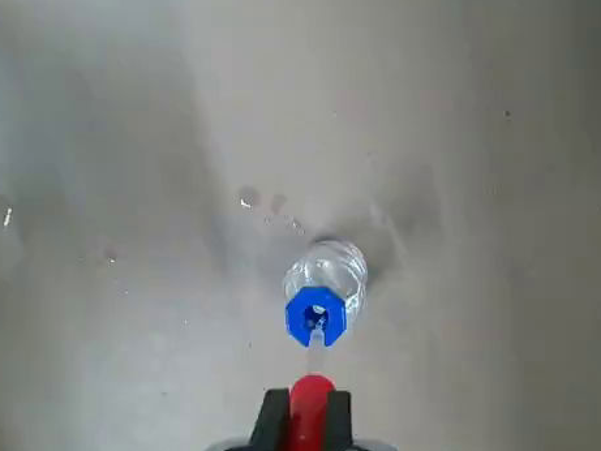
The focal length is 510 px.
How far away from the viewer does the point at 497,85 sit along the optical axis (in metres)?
0.350

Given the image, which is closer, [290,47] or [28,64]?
[290,47]

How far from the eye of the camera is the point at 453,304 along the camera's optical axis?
380mm

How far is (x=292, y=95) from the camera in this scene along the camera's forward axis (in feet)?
1.232

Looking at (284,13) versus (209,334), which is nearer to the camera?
(284,13)

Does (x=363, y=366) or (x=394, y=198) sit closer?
(x=394, y=198)

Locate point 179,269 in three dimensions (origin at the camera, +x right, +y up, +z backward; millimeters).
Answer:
(-96, -35, -412)

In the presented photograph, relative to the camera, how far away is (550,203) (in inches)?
14.04

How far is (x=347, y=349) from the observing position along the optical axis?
40.0 cm

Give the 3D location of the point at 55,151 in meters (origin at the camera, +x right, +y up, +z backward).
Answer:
(-0.192, 0.058, -0.413)

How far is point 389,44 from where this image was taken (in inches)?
14.12

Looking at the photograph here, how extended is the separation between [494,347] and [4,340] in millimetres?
410

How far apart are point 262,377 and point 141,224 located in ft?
0.516

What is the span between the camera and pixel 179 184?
0.401 m

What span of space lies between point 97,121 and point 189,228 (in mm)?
108

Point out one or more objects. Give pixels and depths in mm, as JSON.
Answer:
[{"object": "blue collar", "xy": [317, 310], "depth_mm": 295}]

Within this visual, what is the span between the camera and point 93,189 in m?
0.413

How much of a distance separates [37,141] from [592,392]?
47.9 cm
